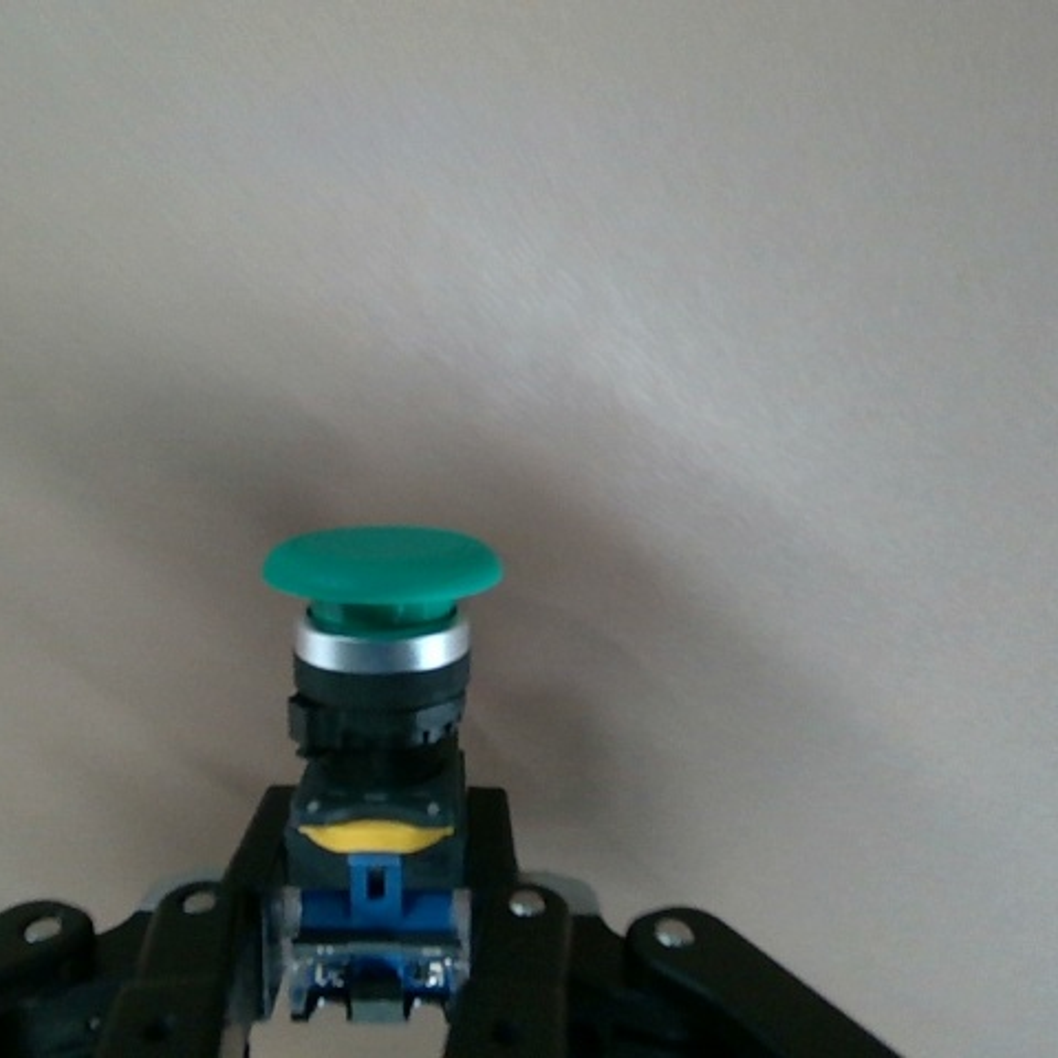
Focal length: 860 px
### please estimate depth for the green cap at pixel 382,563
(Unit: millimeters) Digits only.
134

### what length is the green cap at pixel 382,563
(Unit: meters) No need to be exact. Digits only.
0.04

